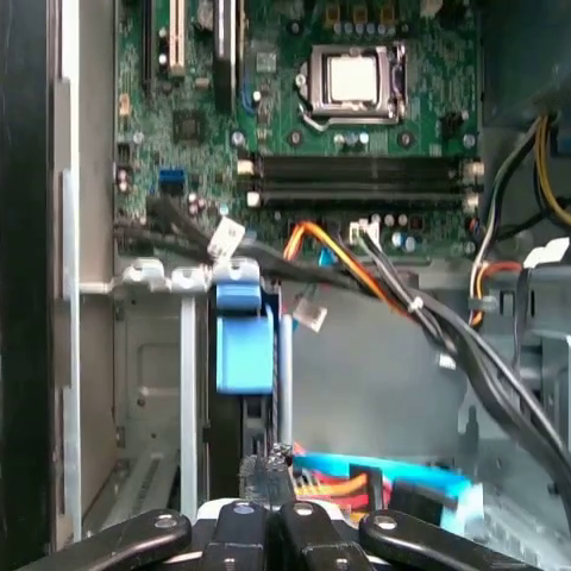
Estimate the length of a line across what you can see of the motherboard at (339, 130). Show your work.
Physical size ~ 24.5 cm
Edges: (118, 130), (477, 130)
Apparent size = 477 - 118 = 359 px
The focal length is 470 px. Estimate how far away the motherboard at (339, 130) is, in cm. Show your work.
Depth = focal length * physical size / apparent size = 470 * 24.5 / 359 = 32.1 cm
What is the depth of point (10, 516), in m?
0.157
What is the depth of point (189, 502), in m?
0.179
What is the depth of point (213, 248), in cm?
25.1
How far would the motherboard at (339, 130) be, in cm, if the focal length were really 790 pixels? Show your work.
Depth = focal length * physical size / apparent size = 790 * 24.5 / 359 = 53.9 cm
